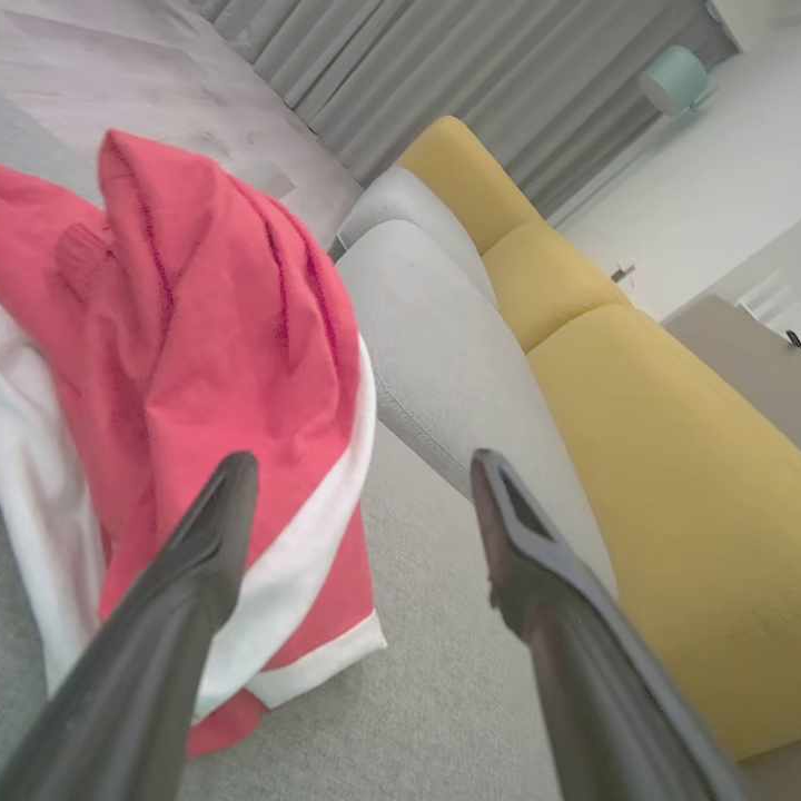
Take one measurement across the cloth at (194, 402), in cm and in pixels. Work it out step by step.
Physical size: about 9.7 cm
Opposite edges: (81, 451), (357, 332)
Apparent size = sqrt((357 - 81)^2 + (451 - 332)^2) = 301 px
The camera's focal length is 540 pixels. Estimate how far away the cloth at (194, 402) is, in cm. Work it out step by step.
Distance = focal length * physical size / apparent size = 540 * 9.7 / 301 = 17.4 cm
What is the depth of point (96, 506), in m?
0.158
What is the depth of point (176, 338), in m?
0.152
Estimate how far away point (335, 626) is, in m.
0.192
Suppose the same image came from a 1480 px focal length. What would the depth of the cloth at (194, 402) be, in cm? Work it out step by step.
Distance = focal length * physical size / apparent size = 1480 * 9.7 / 301 = 47.7 cm
